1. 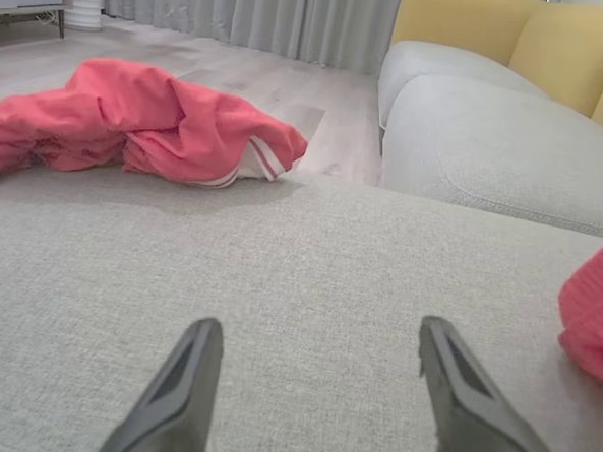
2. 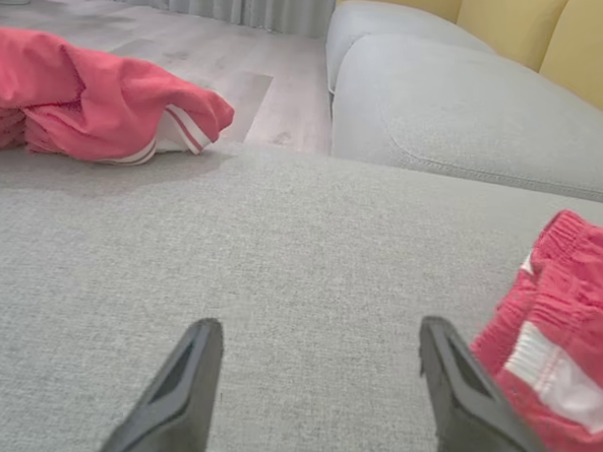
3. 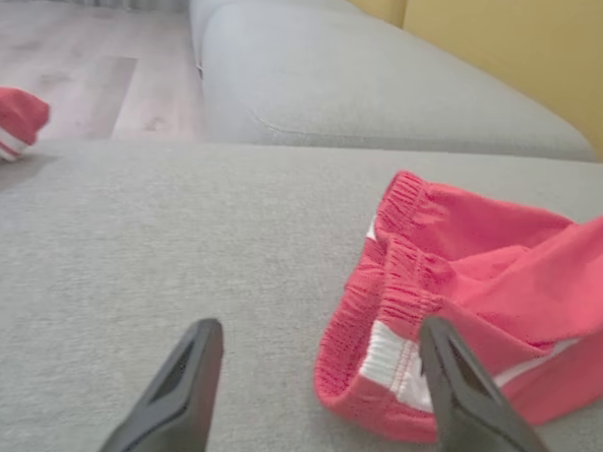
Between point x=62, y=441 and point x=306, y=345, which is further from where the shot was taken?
Point x=306, y=345 is the more distant one.
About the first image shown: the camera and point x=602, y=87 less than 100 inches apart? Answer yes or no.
yes
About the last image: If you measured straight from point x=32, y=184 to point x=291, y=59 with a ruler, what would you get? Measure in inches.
Best guess: 23.9 inches.
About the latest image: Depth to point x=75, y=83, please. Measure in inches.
73.2 inches or so.
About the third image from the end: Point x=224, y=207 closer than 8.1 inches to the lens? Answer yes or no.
no
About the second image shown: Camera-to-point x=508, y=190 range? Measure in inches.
Somewhere near 17.9 inches.
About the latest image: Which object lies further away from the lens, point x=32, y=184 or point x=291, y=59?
Point x=291, y=59, by depth.
